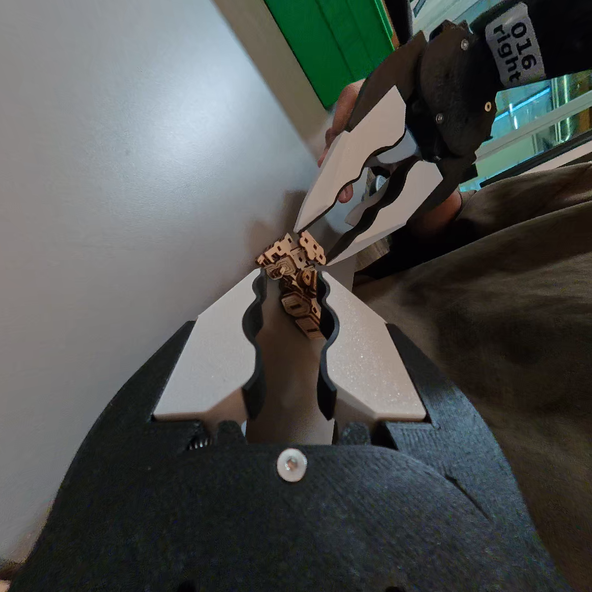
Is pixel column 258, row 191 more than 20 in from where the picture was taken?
no
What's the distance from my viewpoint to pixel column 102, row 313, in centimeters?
Roughly 9.7 cm.
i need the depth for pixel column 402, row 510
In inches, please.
Its depth is about 1.7 in.
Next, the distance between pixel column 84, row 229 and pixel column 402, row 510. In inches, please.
Just about 5.3 in.
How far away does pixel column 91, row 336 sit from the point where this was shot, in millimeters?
I'd say 93 mm.
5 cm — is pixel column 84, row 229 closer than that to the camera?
no
